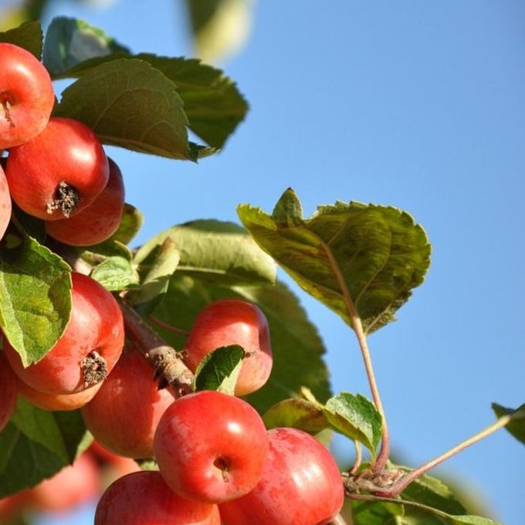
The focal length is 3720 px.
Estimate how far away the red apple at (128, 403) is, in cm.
91.9
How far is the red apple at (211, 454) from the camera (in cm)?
88.0
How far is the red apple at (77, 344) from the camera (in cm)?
89.5
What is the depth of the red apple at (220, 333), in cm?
92.5
